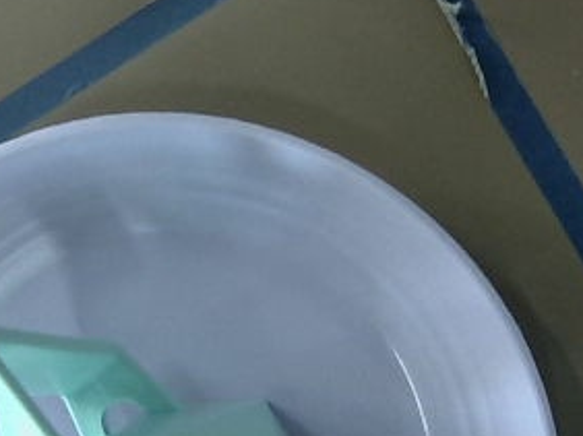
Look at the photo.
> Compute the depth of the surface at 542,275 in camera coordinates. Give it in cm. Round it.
25
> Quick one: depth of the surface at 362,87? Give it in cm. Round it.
25
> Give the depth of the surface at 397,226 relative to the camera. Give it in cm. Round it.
24
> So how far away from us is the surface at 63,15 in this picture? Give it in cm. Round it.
26
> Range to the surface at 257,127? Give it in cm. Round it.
23
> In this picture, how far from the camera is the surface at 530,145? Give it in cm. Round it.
25
